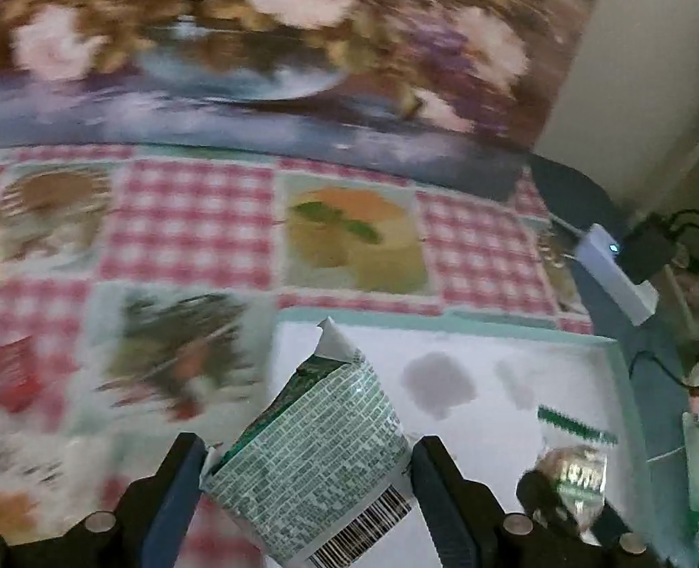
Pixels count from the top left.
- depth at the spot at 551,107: 34.5 cm.
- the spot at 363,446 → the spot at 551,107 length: 37.6 cm.
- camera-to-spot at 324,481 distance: 10.1 cm.
